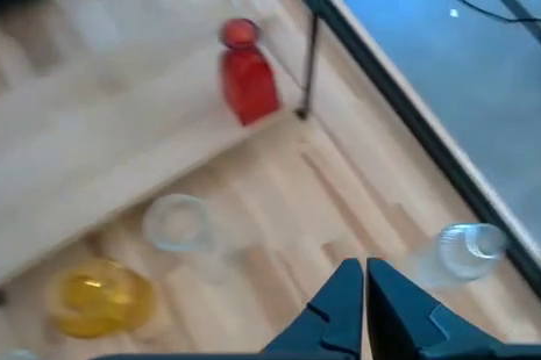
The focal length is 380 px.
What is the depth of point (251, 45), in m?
0.35
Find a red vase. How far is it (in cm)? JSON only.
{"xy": [248, 85], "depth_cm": 38.5}
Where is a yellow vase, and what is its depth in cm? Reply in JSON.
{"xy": [101, 295], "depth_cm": 32.6}
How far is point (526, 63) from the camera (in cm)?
165.3
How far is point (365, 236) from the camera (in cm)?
45.5
